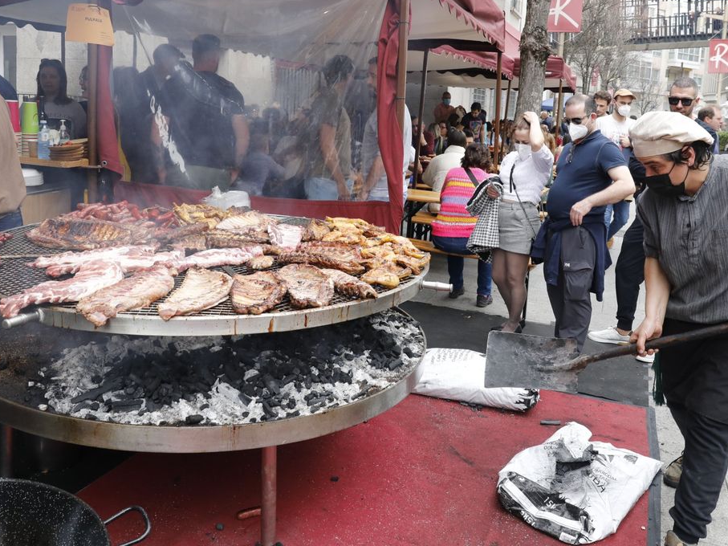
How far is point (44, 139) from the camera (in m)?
6.023
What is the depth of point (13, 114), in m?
6.332
